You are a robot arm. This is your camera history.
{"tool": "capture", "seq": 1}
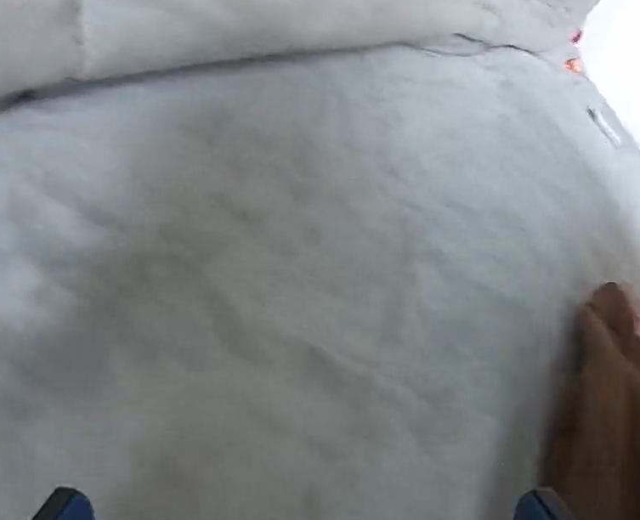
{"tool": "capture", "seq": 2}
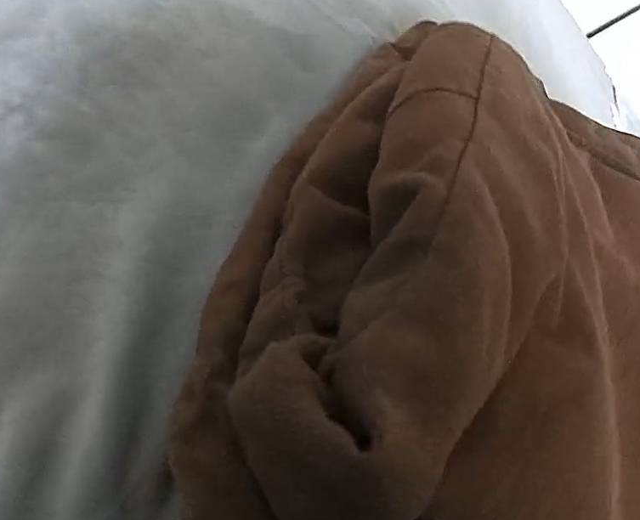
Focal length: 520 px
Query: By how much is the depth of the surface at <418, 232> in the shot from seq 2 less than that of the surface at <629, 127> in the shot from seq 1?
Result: 1.746 m.
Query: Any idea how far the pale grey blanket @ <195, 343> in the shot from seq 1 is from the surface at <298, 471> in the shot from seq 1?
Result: About 0.067 m.
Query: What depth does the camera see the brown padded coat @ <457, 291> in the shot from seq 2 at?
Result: About 0.101 m.
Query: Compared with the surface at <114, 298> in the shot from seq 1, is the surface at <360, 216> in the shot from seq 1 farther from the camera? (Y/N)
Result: Y.
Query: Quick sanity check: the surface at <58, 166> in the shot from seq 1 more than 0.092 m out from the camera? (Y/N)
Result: Y.
